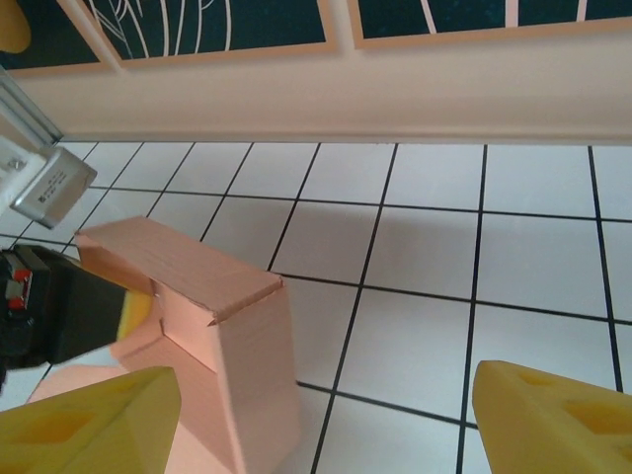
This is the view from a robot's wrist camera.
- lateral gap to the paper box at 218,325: left 41 mm
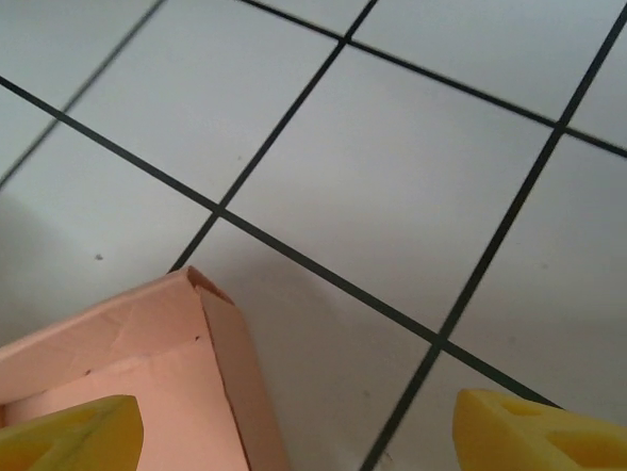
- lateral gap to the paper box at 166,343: left 46 mm
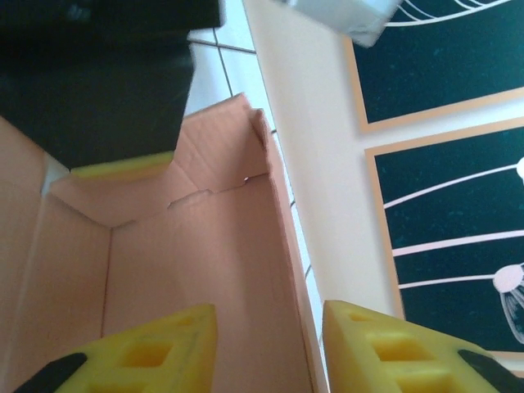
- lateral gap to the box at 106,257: left 81 mm
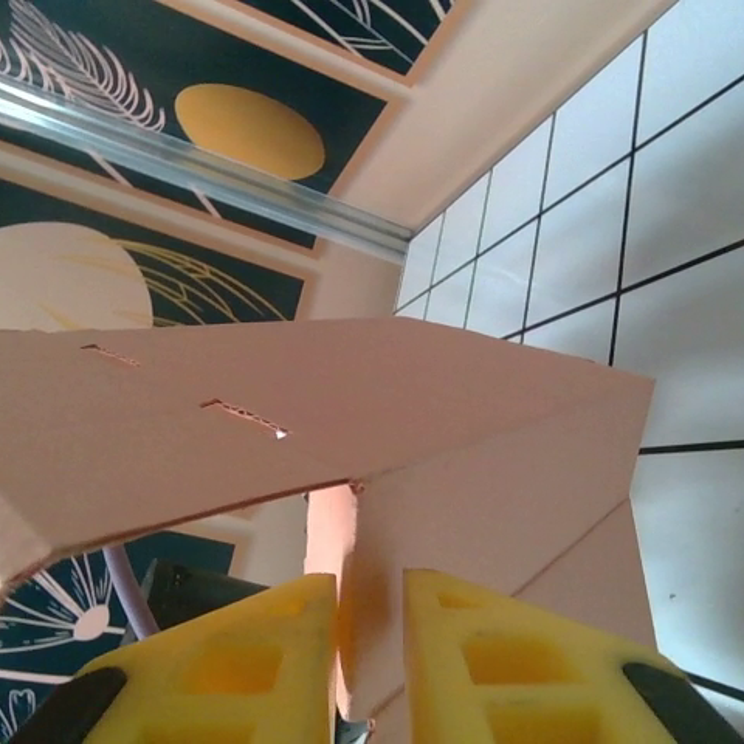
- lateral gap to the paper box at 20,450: left 45 mm
